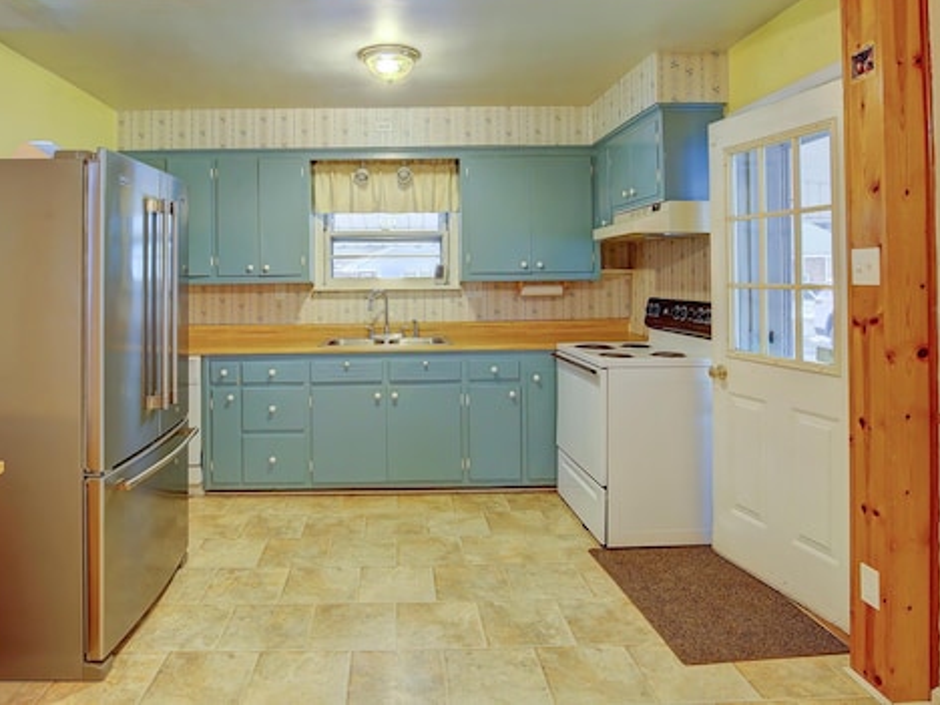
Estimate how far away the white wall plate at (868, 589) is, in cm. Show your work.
Edges: (869, 565), (870, 607)
Real size ~ 12.9 cm
Size in pixels = sqrt((870 - 869)**2 + (607 - 565)**2) = 42 px
Focal length ~ 600 px
Depth = focal length * real size / size in pixels = 600 * 12.9 / 42 = 184.3 cm
